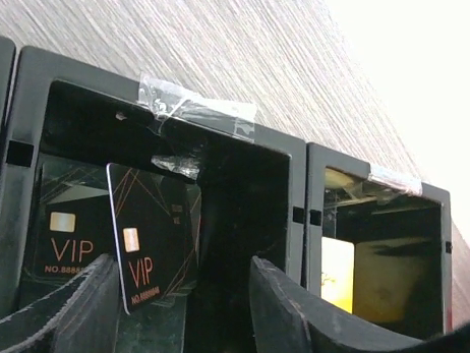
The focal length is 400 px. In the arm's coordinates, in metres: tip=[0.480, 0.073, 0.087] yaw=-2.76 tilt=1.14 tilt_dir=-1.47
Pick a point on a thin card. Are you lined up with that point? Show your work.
Thin card: at (165, 245)
Where the gripper would land, going straight down: (149, 272)
Gap right in the picture ≈ 0.012 m
Gap up in the picture ≈ 0.013 m
Picture right, in the arm's axes = (cos(yaw), sin(yaw)) = (cos(-2.76), sin(-2.76)) = (-0.928, -0.372)
Picture up, in the arm's axes = (-sin(yaw), cos(yaw)) = (0.372, -0.928)
Move = gap right × picture right + gap up × picture up = 0.012 × (-0.928, -0.372) + 0.013 × (0.372, -0.928) = (-0.006, -0.017) m
New position = tip + move = (0.480, 0.073) + (-0.006, -0.017) = (0.474, 0.056) m
Distance to move = √((-0.006)² + (-0.017)²) = 0.018 m
Lined up (within 0.02 m)? 0.018 < 0.02, so yes
